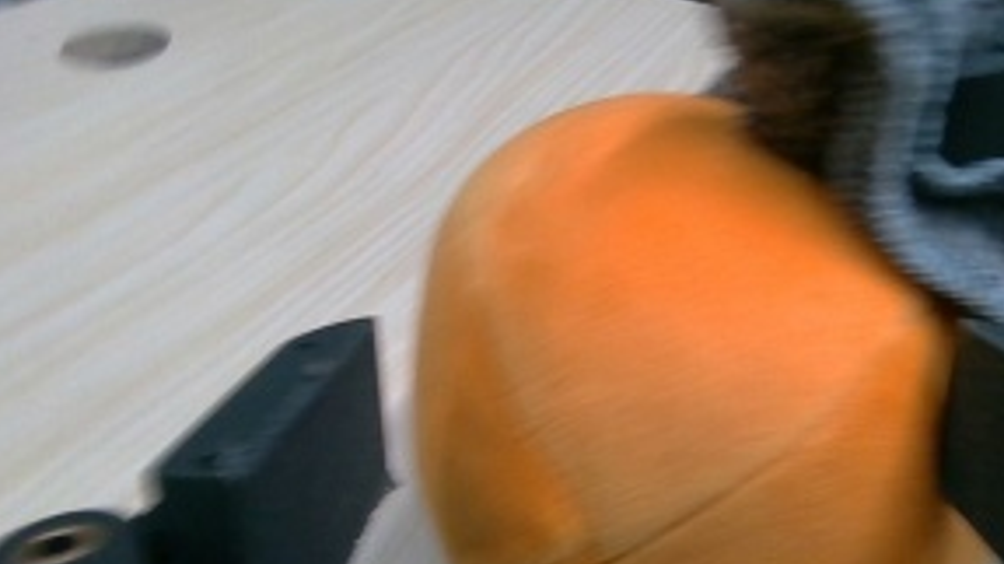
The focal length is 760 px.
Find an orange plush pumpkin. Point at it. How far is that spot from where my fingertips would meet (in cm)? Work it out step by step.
Where the fingertips would meet: pixel (659, 362), depth ≈ 11.4 cm
Orange plush pumpkin: pixel (683, 348), depth ≈ 10.1 cm
Ahead = object depth - fingertip depth = 10.1 - 11.4 = -1.3 cm
Right of the fingertips ≈ 0.2 cm
Down from the fingertips ≈ -0.3 cm
Total distance = √(ahead² + right² + down²) = √((-1.3)² + 0.2² + (-0.3)²) = 1.3 cm
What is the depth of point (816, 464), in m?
0.099
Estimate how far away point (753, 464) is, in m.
0.097
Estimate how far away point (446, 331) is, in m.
0.100
